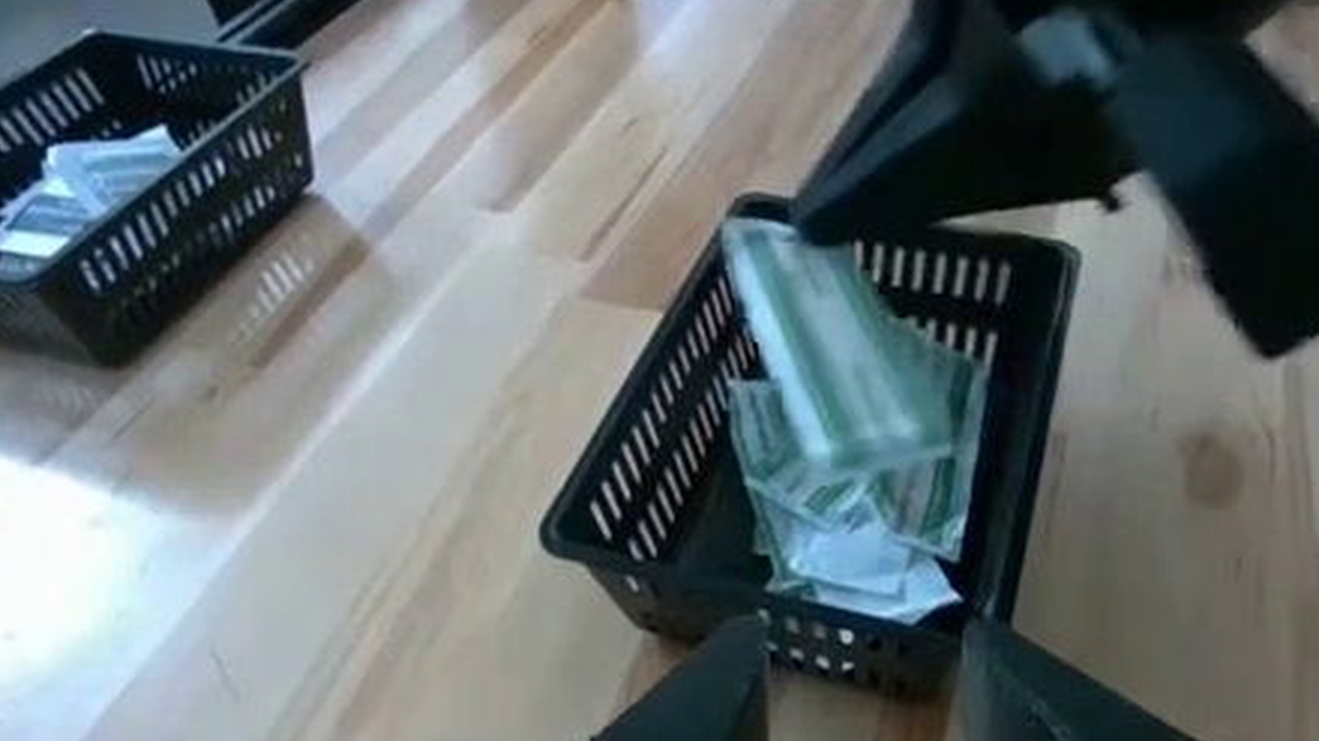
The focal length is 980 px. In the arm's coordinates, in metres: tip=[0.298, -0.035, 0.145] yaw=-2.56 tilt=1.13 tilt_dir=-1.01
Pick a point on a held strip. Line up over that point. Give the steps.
Held strip: at (804, 316)
Where the gripper would land: below the image
Offset right in the image ~ -0.004 m
Offset up in the image ~ 0.150 m
Image right, in the arm's axes = (cos(yaw), sin(yaw)) = (cos(-2.56), sin(-2.56)) = (-0.836, -0.549)
Image up, in the arm's axes = (-sin(yaw), cos(yaw)) = (0.549, -0.836)
Move = offset right * image right + offset up * image up = -0.004 * (-0.836, -0.549) + 0.150 * (0.549, -0.836) = (0.086, -0.123) m
Goal = tip + move = (0.298, -0.035) + (0.086, -0.123) = (0.384, -0.158) m
Length of the move = sqrt(0.086**2 + (-0.123)**2) = 0.150 m
Lined up already (within 0.02 m)? 0.150 >= 0.02, so no
